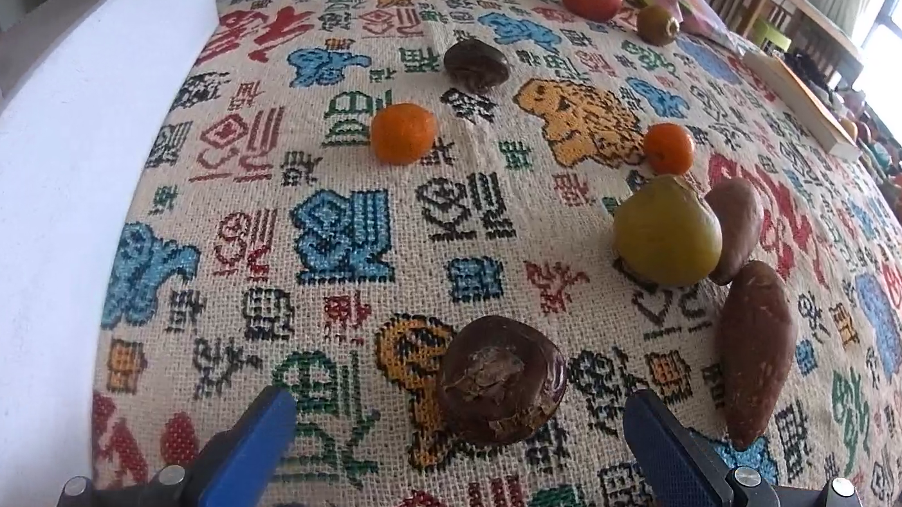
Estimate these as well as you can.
Operator: depth from camera for the patterned tablecloth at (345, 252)
Robot: 16.1 cm from the camera.
Operator: What would you say the width of the wrinkled dark fruit at (502, 379) is?
Robot: Roughly 4.0 cm.
Operator: Looking at this photo, what's the depth of the green-yellow round fruit at (666, 232)?
Robot: 14.3 cm from the camera.
